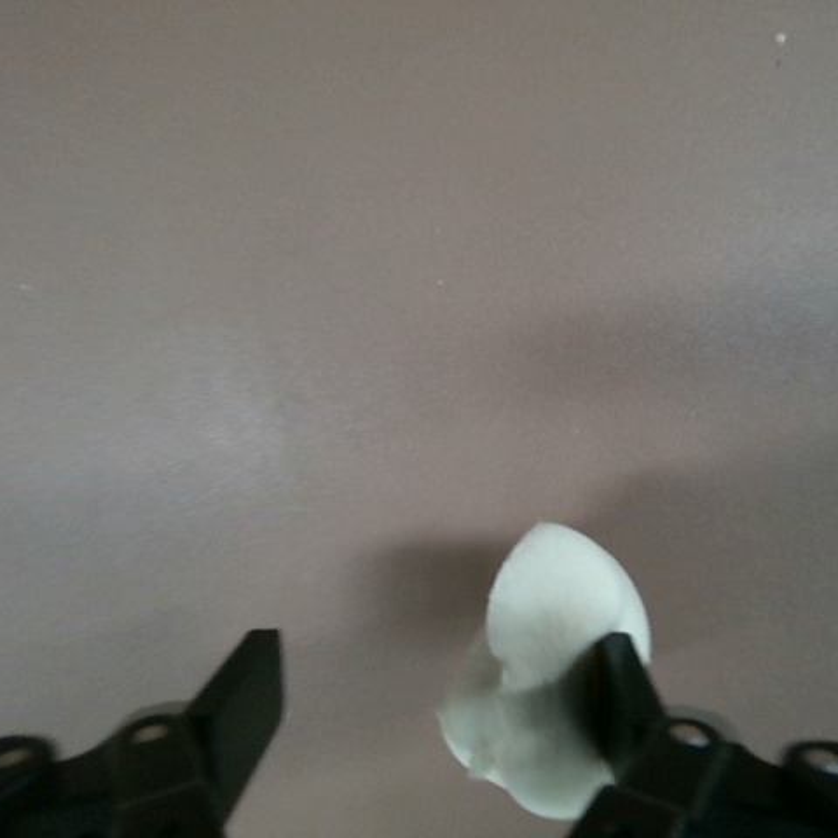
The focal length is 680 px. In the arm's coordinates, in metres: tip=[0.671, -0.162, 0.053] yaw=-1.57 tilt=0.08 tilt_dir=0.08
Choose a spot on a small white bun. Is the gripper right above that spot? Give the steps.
Small white bun: at (549, 664)
Spot straight below the gripper: (450, 614)
Offset right in the picture ≈ 0.026 m
Offset up in the picture ≈ 0.009 m, ignoring height (the point only appears below the landing spot because of the viewpoint)
Picture right, in the arm's axes = (cos(yaw), sin(yaw)) = (cos(-1.57), sin(-1.57)) = (0.001, -1.000)
Picture up, in the arm's axes = (-sin(yaw), cos(yaw)) = (1.000, 0.001)
Move = offset right × picture right + offset up × picture up = 0.026 × (0.001, -1.000) + 0.009 × (1.000, 0.001) = (0.009, -0.026) m
Target = tip + move = (0.671, -0.162) + (0.009, -0.026) = (0.680, -0.188) m
Length of the move = √(0.009² + (-0.026)²) = 0.028 m
Lined up (within 0.02 m)? 0.028 ≥ 0.02, so no
